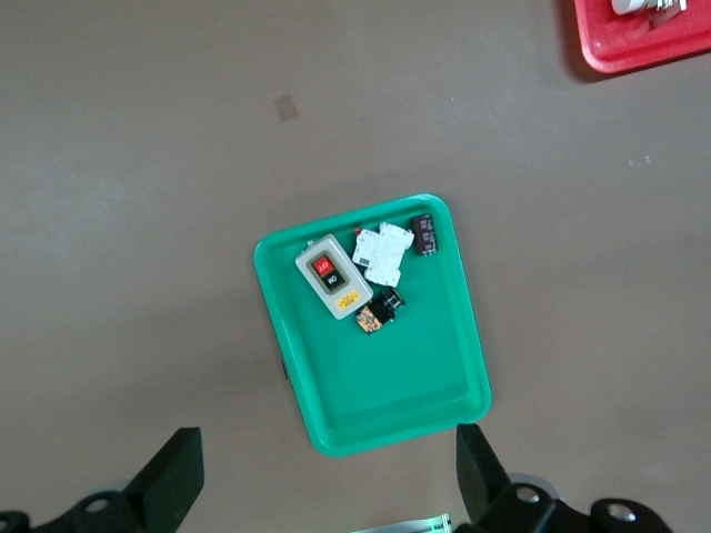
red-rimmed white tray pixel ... can't see any red-rimmed white tray
pixel of the green tray ... column 390, row 376
